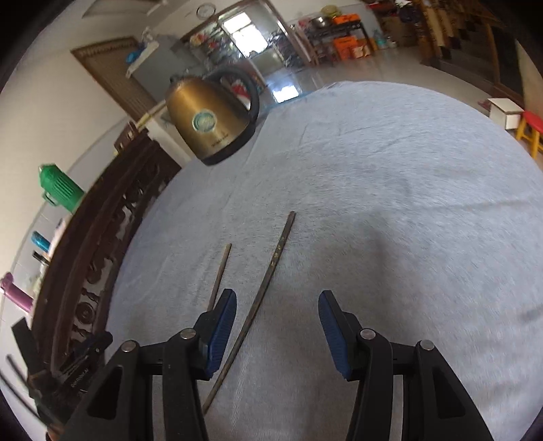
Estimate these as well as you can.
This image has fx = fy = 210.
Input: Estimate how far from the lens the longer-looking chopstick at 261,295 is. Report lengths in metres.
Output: Roughly 0.20 m from the viewpoint.
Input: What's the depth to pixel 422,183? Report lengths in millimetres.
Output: Looks like 174 mm.
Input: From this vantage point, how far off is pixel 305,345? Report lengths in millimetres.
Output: About 156 mm.
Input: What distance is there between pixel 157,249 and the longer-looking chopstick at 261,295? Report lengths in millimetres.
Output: About 292 mm, straight-line.
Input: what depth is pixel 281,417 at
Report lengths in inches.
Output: 5 in, roughly.
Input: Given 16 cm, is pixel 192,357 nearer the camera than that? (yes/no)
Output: Yes.
